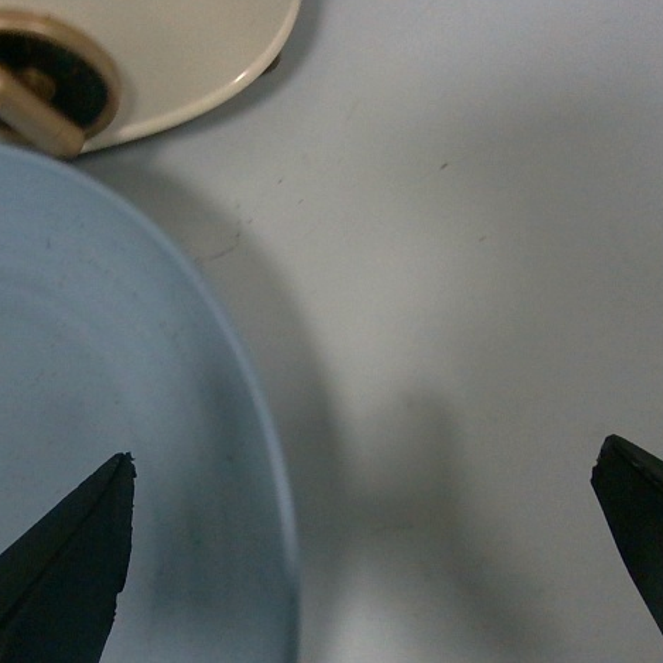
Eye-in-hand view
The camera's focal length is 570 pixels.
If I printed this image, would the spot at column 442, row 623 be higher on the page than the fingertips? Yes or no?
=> No.
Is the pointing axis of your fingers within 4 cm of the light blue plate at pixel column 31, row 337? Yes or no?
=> No
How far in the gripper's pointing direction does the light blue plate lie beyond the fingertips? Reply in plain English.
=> 5.3 cm forward.
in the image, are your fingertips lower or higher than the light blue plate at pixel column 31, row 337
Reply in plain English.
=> In the image, the fingertips appear lower than the light blue plate at pixel column 31, row 337.
